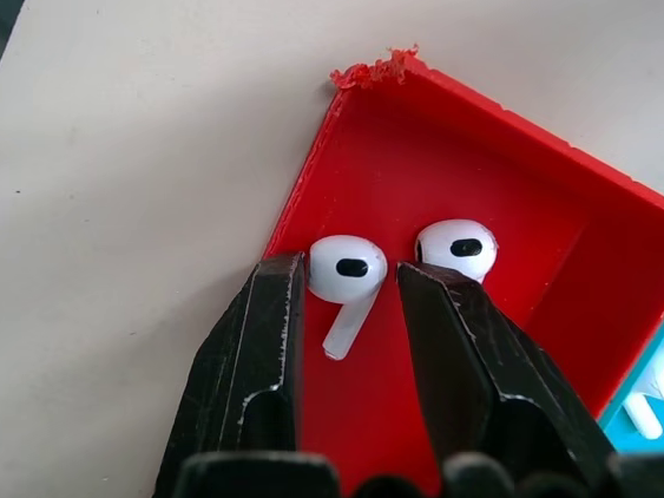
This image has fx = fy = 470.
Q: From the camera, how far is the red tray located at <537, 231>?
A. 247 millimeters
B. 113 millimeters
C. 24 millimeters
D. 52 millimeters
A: B
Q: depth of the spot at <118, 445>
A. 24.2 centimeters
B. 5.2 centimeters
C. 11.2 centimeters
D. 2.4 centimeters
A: C
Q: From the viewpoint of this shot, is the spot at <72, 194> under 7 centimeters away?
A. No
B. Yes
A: A
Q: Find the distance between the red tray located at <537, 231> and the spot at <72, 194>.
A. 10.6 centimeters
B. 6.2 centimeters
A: A
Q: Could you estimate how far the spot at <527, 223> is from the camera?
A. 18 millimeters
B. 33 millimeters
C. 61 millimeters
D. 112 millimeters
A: D
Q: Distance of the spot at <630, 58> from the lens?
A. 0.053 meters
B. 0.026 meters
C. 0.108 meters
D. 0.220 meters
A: C
